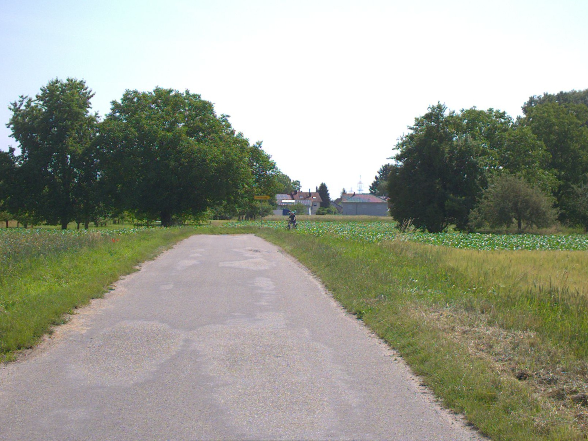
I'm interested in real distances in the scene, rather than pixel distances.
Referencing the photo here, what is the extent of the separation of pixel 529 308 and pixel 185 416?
7.09 meters

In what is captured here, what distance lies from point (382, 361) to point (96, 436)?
4.30 meters

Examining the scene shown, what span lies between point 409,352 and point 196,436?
181 inches

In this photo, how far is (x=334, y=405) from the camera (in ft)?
30.6

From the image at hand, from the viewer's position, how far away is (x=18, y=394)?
985cm

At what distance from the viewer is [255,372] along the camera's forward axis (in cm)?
1078

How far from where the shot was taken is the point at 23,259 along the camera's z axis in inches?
928

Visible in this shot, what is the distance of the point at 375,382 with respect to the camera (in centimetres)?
1048

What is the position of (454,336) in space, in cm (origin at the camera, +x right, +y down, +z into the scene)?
(163, 117, 1280)

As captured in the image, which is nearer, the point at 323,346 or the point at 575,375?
the point at 575,375

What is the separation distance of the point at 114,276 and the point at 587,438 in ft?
53.1

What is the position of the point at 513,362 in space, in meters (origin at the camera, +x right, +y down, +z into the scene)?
(1.93, 1.24, 11.10)

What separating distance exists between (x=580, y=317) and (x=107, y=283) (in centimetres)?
1020

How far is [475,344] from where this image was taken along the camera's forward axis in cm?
1187

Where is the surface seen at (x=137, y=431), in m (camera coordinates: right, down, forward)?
(-1.02, 1.36, 8.19)

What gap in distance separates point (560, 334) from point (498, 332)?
75cm

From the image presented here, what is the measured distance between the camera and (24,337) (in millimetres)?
13111

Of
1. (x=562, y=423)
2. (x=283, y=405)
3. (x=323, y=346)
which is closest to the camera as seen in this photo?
(x=562, y=423)

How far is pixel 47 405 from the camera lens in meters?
9.27

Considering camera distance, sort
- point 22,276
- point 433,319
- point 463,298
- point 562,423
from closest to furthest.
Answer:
point 562,423, point 433,319, point 463,298, point 22,276

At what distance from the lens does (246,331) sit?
1416 centimetres

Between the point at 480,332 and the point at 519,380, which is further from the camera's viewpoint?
the point at 480,332

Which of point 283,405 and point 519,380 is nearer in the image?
point 283,405
